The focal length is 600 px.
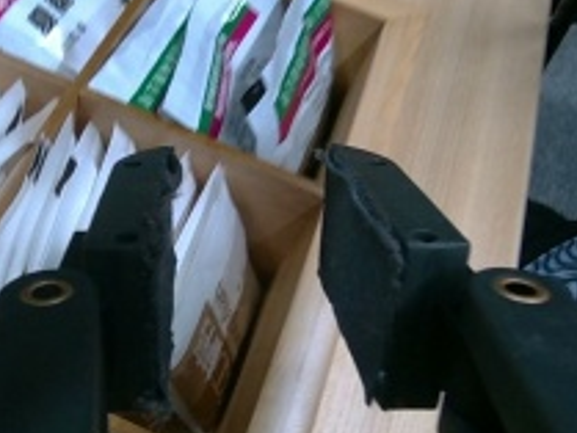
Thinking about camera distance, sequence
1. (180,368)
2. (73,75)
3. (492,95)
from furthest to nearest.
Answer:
(492,95), (73,75), (180,368)

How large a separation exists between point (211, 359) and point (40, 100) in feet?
0.256

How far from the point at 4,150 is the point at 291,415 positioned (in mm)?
87

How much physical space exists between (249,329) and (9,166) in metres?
0.081

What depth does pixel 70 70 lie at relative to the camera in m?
0.158

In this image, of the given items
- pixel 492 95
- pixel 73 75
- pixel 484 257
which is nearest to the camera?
pixel 73 75

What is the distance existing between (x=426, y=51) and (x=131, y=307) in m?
0.251

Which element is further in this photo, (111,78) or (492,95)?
(492,95)

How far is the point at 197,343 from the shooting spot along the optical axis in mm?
139

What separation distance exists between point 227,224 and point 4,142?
0.058 meters

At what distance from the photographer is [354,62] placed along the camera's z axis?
7.84 inches

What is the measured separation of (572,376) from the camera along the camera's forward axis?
0.204 feet

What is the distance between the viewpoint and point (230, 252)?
15.2 centimetres

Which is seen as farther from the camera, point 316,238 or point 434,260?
point 316,238

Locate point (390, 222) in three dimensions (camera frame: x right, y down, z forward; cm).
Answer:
(1.4, 0.1, 8.5)

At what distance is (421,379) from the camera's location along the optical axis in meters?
0.086

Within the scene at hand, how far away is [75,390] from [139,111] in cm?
9.9

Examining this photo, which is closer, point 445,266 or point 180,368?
point 445,266

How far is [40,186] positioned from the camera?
0.419ft

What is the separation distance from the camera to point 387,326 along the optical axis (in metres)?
0.083

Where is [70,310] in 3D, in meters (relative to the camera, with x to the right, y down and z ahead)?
(-0.026, 0.011, 0.069)

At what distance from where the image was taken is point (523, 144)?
282mm

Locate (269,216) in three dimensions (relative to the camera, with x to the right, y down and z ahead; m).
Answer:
(-0.006, 0.000, 0.160)
